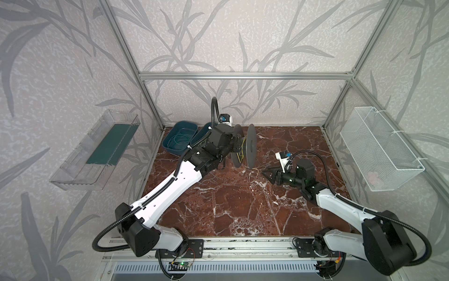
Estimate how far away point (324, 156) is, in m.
1.077
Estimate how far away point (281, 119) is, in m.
1.250
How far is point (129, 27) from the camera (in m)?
0.800
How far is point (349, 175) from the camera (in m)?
1.037
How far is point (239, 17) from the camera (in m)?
0.775
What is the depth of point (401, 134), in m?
0.690
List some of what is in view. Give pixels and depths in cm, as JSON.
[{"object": "white wire mesh basket", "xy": [385, 160], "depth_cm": 64.0}, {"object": "aluminium frame rail", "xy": [351, 76], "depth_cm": 96.2}, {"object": "green coiled cable", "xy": [179, 141], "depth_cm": 114.7}]
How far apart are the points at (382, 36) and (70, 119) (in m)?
1.328
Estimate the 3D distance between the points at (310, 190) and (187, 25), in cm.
89.4
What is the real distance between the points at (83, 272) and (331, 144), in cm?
142.7
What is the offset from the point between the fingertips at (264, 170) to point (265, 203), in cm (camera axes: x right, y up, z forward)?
1.2, -17.9, 5.6
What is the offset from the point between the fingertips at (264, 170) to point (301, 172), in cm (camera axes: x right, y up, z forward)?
11.8, 2.0, -15.6
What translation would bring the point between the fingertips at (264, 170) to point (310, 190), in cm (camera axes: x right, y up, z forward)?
13.5, -4.0, -19.5
